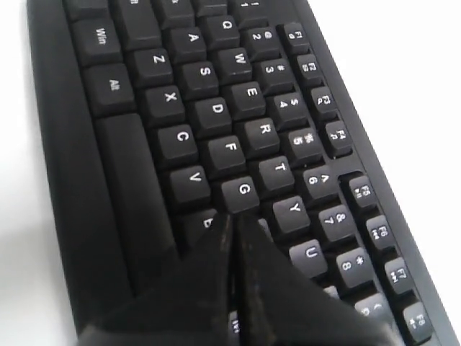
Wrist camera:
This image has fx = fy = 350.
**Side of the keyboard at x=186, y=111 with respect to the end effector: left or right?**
Going by the photo, left.

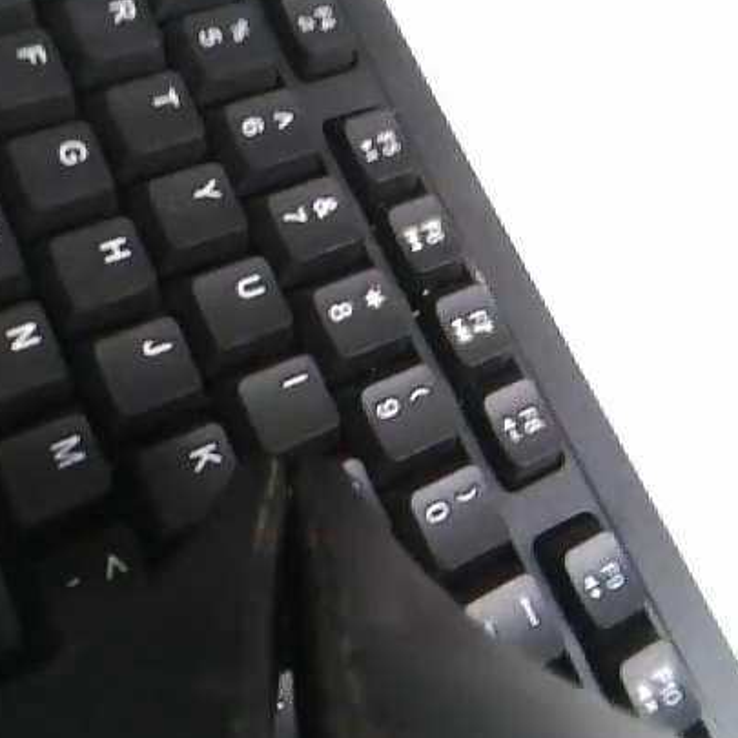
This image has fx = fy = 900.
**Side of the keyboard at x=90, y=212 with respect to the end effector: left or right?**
Going by the photo, left.

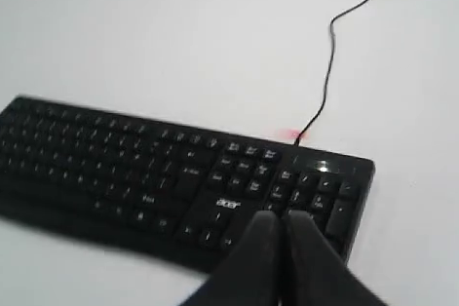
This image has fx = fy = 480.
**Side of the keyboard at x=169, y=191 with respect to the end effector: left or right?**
Going by the photo, left.

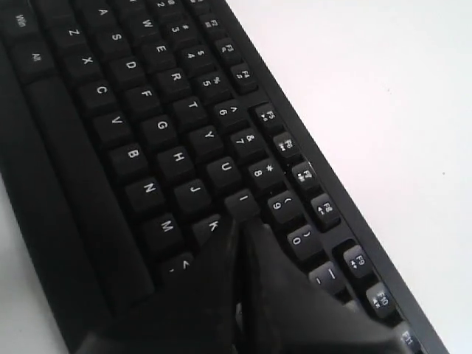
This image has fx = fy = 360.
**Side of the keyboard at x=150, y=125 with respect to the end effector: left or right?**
Going by the photo, left.

